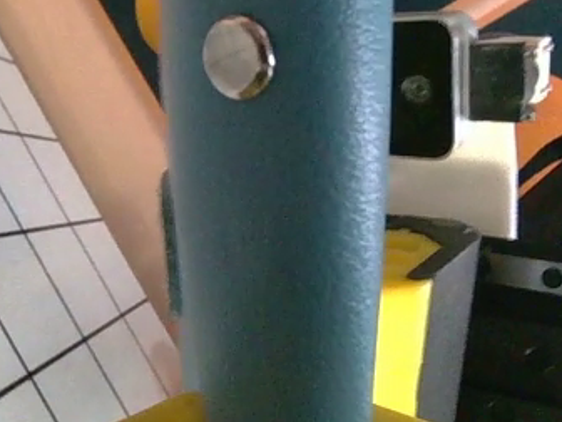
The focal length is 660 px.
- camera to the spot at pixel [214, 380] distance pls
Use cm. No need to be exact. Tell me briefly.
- Roughly 6 cm.
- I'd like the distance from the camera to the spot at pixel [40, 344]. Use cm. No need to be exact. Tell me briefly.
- Maybe 46 cm.
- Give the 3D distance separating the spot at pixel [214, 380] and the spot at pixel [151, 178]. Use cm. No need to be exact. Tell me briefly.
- ~72 cm
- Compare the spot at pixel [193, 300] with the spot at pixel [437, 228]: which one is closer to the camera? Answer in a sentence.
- It's the spot at pixel [193, 300].
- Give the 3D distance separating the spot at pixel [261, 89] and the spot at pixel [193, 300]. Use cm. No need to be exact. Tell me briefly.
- Around 2 cm, point to point.
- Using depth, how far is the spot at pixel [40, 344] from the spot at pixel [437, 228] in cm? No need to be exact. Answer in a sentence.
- They're about 36 cm apart.
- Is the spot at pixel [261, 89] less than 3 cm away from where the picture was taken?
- No
